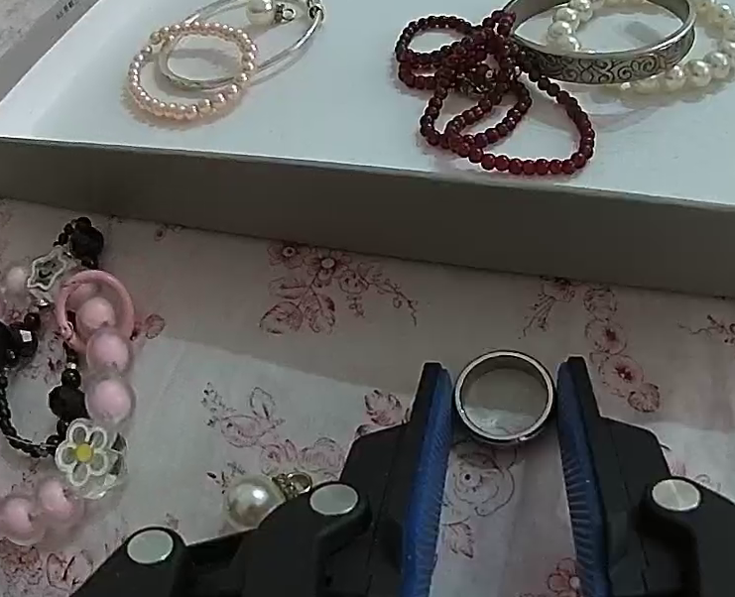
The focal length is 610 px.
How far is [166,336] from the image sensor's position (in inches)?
6.17

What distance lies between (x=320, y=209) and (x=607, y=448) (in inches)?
3.32

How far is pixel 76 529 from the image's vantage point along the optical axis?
0.431ft

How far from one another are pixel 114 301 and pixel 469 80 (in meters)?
0.12

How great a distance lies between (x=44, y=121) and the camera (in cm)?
23.0

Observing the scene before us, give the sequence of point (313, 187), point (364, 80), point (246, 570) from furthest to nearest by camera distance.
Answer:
point (364, 80) → point (313, 187) → point (246, 570)

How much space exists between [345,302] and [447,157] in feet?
0.17

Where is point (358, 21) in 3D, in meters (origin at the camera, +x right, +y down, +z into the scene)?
(-0.007, -0.105, 0.219)

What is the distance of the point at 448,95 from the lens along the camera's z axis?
182mm

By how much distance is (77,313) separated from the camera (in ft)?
0.52

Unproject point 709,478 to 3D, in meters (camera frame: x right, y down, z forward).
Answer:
(0.067, 0.039, 0.107)

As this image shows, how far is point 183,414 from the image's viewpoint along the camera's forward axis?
14.3 cm

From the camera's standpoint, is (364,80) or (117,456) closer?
(117,456)

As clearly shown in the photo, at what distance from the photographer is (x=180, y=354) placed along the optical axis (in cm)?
15.2

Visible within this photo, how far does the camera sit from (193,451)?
0.449 feet

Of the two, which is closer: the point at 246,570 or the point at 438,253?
the point at 246,570

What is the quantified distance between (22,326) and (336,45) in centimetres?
14.6

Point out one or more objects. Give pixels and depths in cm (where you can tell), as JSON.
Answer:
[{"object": "grey tray", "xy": [407, 206], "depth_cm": 13.0}, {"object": "pink bead bracelet", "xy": [10, 509]}, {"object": "silver ring", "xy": [504, 397]}, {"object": "pearl earring", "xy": [248, 504], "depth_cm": 12.0}, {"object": "silver bangle", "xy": [293, 33]}]
